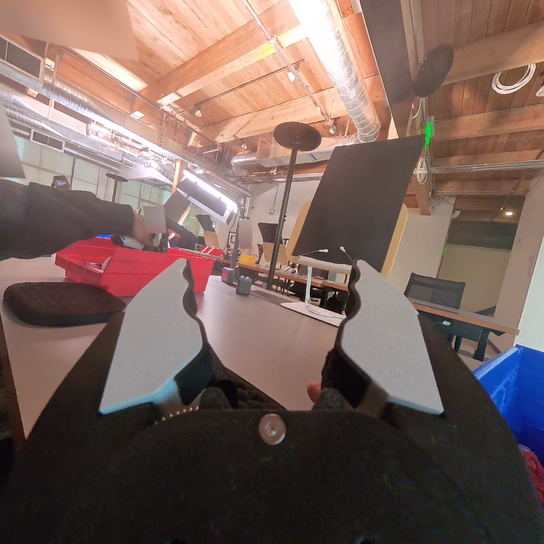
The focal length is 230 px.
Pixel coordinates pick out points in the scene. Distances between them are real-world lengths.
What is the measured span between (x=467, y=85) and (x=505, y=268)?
4.020m

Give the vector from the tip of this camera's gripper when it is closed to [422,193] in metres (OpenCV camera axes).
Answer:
(3.190, -1.669, 4.708)

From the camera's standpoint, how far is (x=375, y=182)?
692 millimetres

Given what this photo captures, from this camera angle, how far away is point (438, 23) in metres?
2.274

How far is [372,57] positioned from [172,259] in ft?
11.479

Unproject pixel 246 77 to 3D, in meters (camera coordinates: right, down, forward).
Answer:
(-0.393, -2.944, 3.459)

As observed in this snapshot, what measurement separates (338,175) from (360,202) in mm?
150

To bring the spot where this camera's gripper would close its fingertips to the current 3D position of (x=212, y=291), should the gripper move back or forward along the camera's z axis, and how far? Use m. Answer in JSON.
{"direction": "forward", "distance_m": 0.570}

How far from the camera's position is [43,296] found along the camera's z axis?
1.115 feet

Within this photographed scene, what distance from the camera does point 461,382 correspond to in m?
0.064

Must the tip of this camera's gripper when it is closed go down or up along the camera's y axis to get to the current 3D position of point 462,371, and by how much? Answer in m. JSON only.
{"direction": "down", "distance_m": 0.037}

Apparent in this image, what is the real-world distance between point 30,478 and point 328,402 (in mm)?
64

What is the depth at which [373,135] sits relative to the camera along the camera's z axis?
9.727 ft

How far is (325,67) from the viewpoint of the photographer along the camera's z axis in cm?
206.9

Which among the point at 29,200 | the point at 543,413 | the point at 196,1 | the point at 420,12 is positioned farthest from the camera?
the point at 196,1

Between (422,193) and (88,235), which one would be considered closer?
(88,235)

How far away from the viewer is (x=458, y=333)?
148.0 cm

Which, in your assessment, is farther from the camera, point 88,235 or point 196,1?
point 196,1

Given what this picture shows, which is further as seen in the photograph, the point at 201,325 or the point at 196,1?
the point at 196,1

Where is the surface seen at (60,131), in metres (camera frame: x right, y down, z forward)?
(-4.616, -3.062, 4.988)

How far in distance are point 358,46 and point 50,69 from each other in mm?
4120

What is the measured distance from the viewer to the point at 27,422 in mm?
156

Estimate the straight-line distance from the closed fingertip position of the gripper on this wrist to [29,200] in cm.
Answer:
44.2

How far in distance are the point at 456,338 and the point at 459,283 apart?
1.747 ft

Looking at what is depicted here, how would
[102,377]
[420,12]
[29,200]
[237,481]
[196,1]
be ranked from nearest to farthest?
[237,481]
[102,377]
[29,200]
[420,12]
[196,1]

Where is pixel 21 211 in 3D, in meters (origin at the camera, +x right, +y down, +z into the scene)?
(-0.377, -0.091, 0.344)

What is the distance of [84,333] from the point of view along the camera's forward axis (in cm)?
29.8
